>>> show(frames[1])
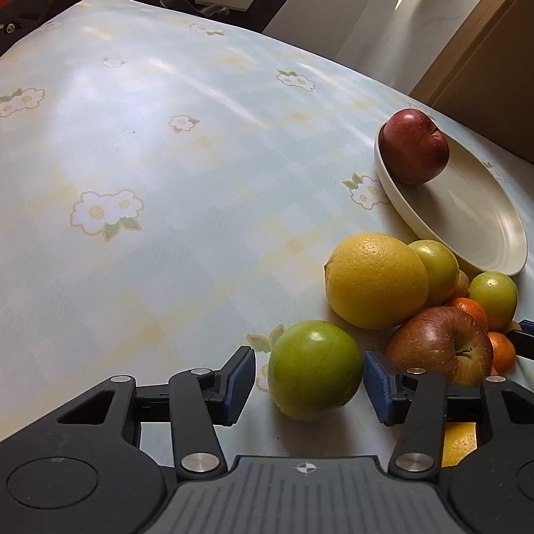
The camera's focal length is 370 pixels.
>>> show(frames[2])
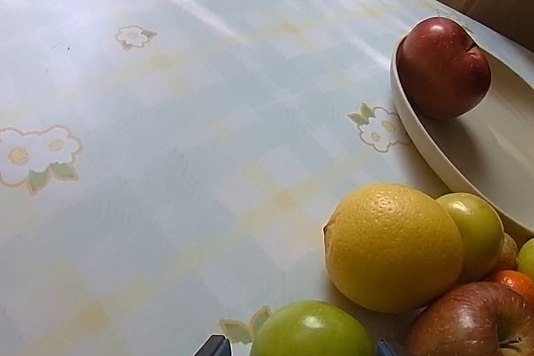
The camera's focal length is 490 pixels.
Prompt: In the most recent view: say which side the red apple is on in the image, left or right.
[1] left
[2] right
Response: [2]

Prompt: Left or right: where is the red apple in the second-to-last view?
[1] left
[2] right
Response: [2]

